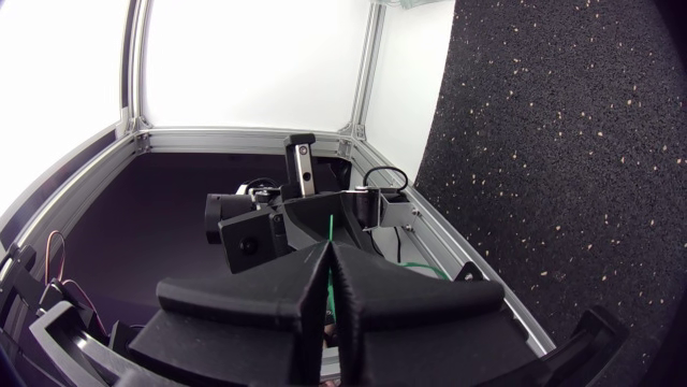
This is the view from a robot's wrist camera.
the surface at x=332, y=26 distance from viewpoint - 654 millimeters
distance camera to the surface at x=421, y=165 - 481 millimeters
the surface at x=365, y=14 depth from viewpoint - 656 millimeters
